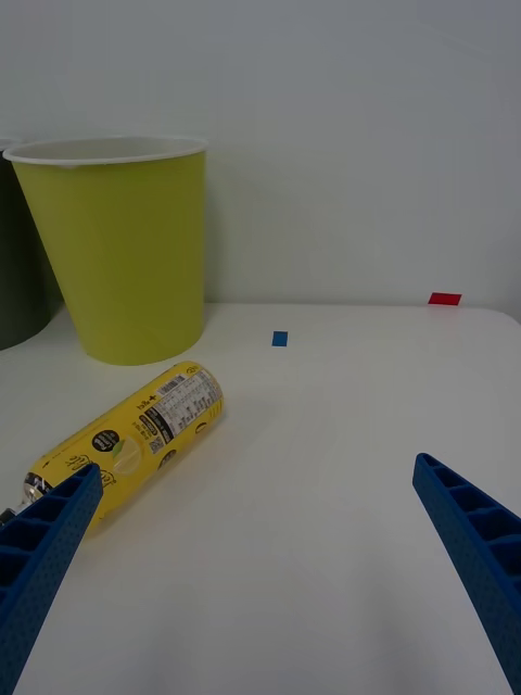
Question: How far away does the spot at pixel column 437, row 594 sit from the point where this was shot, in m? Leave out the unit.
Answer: 0.278

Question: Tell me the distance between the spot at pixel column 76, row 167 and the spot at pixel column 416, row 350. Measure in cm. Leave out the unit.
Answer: 42.7

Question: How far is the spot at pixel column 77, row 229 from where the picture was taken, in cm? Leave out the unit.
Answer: 40.6

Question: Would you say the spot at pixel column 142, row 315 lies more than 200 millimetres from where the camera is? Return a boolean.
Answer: true

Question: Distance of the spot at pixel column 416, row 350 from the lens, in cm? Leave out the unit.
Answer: 53.8

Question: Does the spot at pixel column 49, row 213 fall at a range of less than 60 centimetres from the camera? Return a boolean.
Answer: true

